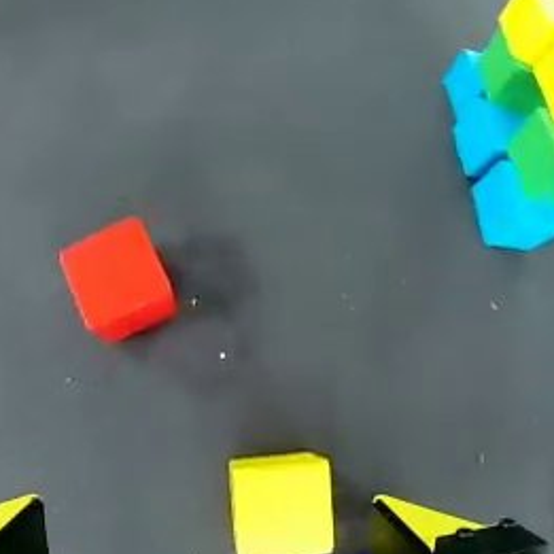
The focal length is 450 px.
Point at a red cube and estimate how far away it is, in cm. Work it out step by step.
Pixel: (113, 270)
Endpoints: (75, 299), (159, 263)
Span in pixels = √((159 - 75)² + (299 - 263)²) = 91 px
Real span ≈ 2.9 cm
Distance = focal length · real span / span in pixels = 450 · 2.9 / 91 = 14.3 cm
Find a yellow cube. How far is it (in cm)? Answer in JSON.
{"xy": [279, 493], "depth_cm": 12.8}
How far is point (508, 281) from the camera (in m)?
0.174
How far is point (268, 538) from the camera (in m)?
0.126
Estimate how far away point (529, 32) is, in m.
0.116
